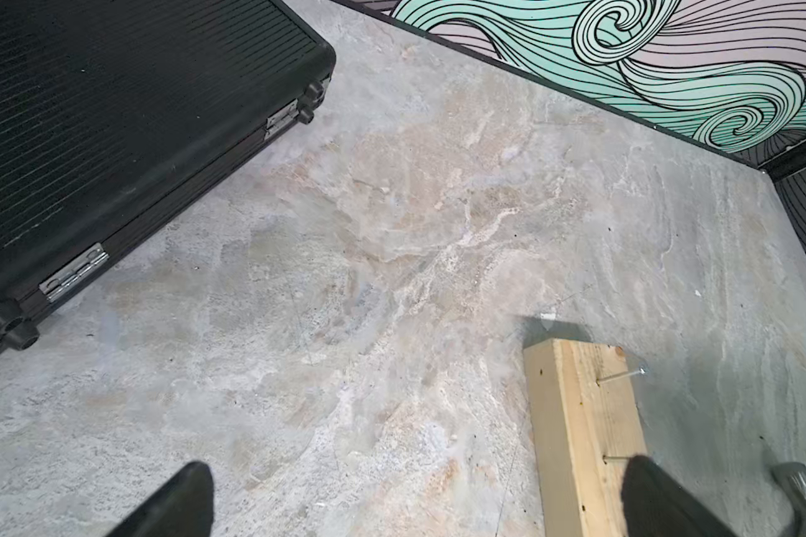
The lateral and vertical move bringing the gripper in line with the black case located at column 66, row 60 is 209 millimetres left and 63 millimetres up.
Straight-line range from the fingertips to the pale wooden block: 270 millimetres.
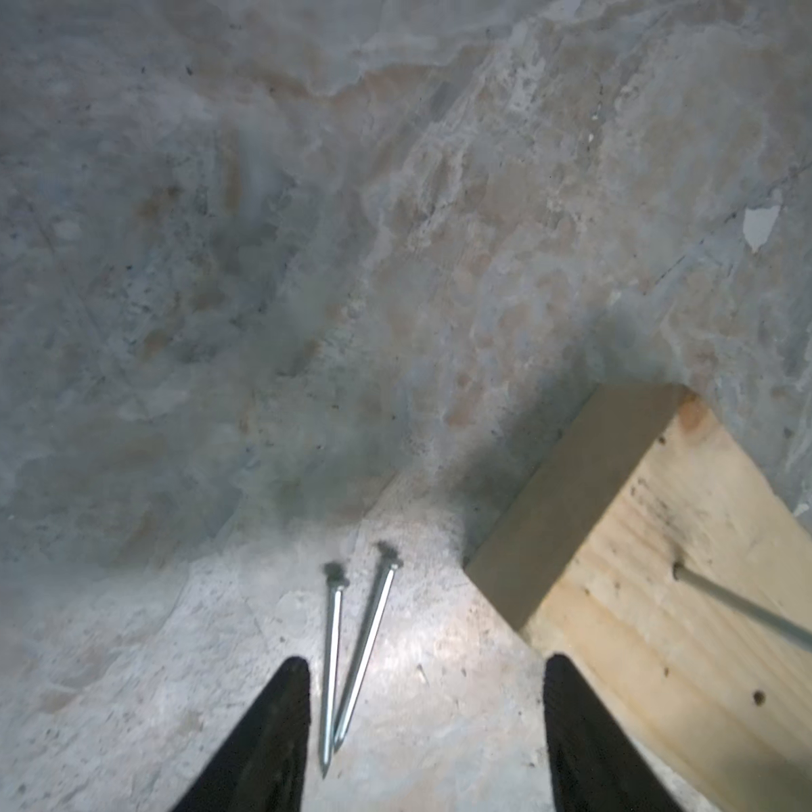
The lateral and vertical move bringing the gripper in line with the wooden board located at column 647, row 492 is 60 millimetres right and 15 millimetres up.
Straight-line range from the fingertips to the silver nail located at column 390, row 562: 47 millimetres.
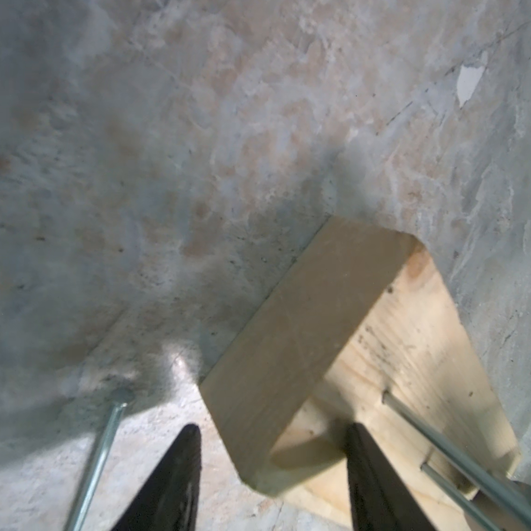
The lateral and vertical move bringing the gripper in line with the wood block located at column 355, row 330 is 23 millimetres right and 33 millimetres up.
